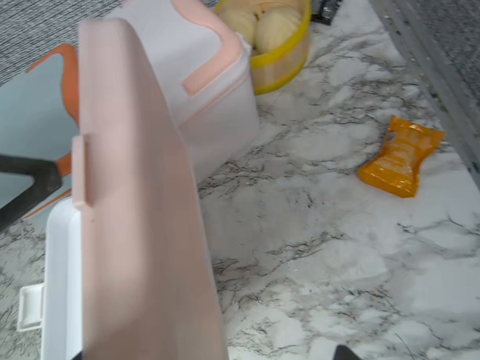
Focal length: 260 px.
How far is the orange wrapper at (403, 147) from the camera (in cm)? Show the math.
Physical span ≈ 9.3 cm
Opposite edges: (383, 190), (416, 123)
Span in the image = sqrt((416 - 383)^2 + (190 - 123)^2) = 75 px
Distance from the camera = focal length * physical span / span in the image = 260 * 9.3 / 75 = 32.2 cm
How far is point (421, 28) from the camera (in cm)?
43.1
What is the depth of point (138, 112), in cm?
11.8
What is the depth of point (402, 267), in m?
0.311
